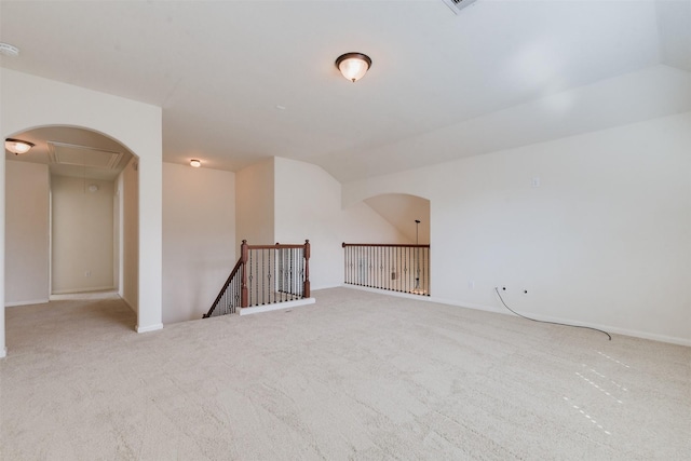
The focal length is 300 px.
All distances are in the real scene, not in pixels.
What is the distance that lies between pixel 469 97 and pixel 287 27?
7.66 feet

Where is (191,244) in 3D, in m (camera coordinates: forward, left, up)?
(7.10, 3.62, -0.33)

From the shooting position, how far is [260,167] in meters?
6.82

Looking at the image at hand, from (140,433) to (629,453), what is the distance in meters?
2.86

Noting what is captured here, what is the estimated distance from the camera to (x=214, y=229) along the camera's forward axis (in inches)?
293

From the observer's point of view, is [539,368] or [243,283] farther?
[243,283]

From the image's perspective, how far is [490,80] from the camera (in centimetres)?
329

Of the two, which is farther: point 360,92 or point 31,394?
point 360,92

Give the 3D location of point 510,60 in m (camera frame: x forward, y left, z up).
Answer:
(2.93, -1.60, 1.65)

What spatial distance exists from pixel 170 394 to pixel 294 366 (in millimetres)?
991

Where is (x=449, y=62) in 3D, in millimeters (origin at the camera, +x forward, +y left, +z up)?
(2965, -1025, 1656)

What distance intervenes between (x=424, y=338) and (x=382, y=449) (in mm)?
1991

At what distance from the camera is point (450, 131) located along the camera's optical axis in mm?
4711

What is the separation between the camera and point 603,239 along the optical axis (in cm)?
388

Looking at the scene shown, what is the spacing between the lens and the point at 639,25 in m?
2.46

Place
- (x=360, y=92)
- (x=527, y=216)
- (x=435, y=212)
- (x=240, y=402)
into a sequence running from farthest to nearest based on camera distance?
(x=435, y=212) > (x=527, y=216) > (x=360, y=92) > (x=240, y=402)

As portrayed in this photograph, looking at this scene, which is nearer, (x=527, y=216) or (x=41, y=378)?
(x=41, y=378)

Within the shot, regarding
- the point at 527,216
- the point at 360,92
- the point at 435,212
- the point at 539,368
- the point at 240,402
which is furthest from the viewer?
the point at 435,212

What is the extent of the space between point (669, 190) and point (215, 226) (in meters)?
8.01

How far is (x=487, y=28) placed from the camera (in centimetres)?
248

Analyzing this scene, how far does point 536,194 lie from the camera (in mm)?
4461

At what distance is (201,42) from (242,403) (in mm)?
3011

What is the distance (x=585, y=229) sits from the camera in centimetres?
401
